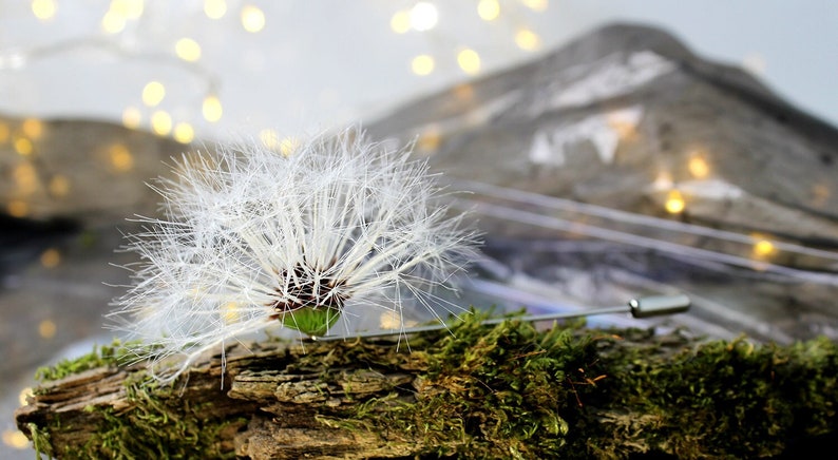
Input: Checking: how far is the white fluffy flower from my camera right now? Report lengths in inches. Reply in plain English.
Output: Depth: 5 inches.
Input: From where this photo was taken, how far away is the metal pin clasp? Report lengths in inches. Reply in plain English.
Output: I'd say 5 inches.
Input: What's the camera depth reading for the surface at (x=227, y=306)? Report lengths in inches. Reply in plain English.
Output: 5 inches.
